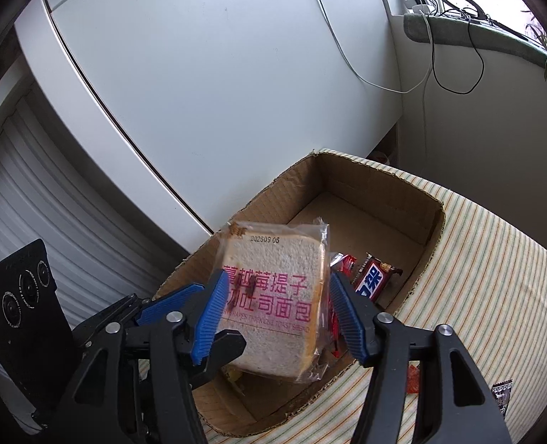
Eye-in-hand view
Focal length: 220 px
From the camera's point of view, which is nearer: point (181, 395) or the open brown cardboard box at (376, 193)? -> point (181, 395)
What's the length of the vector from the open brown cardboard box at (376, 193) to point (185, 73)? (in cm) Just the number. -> 23.9
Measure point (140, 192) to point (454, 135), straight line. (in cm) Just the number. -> 69.4
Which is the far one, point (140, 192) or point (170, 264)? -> point (170, 264)
